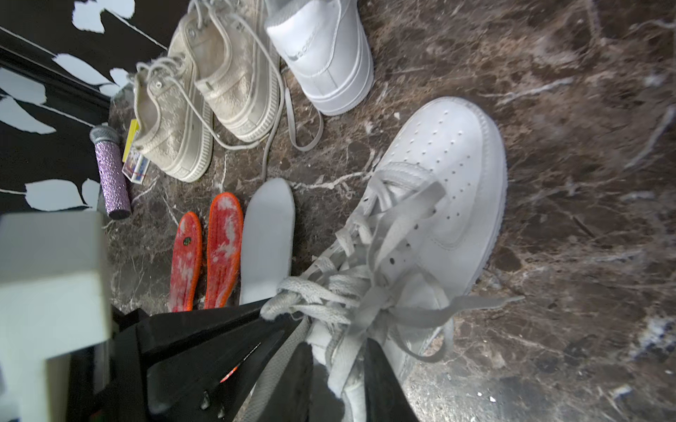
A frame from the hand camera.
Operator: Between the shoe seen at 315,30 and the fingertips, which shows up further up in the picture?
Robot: The shoe seen at 315,30
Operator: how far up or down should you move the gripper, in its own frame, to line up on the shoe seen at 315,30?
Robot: Up by 12.6 centimetres
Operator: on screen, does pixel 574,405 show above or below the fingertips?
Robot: Below
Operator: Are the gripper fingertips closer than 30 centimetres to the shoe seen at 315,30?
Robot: Yep
